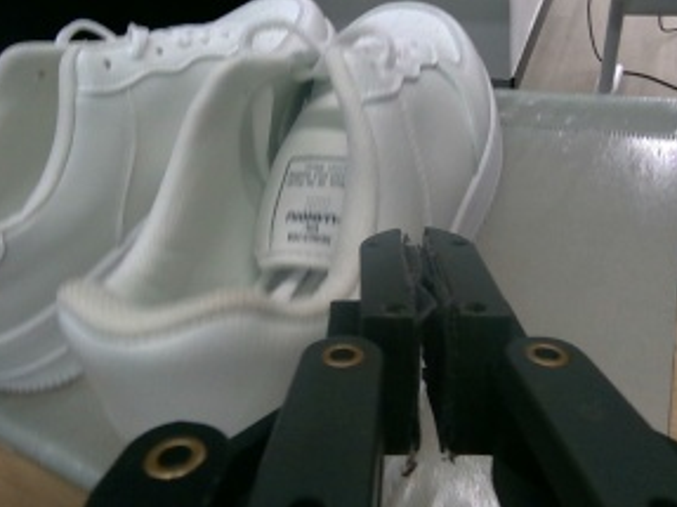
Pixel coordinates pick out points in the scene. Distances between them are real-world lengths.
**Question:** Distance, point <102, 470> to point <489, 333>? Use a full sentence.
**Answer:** The actual distance between point <102, 470> and point <489, 333> is close to 0.17 m.

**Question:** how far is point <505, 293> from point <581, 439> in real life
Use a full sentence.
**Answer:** Going straight from point <581, 439> to point <505, 293> covers 0.16 m.

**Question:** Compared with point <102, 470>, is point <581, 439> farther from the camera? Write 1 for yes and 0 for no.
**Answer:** 0

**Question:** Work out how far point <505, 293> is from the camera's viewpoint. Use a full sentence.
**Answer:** The range from the camera to point <505, 293> is 0.21 m.

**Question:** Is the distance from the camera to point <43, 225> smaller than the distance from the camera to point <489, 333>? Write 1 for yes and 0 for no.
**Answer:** 0

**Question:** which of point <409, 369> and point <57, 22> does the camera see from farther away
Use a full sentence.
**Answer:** Between point <57, 22> and point <409, 369>, the one that lies farther from the camera is point <57, 22>.

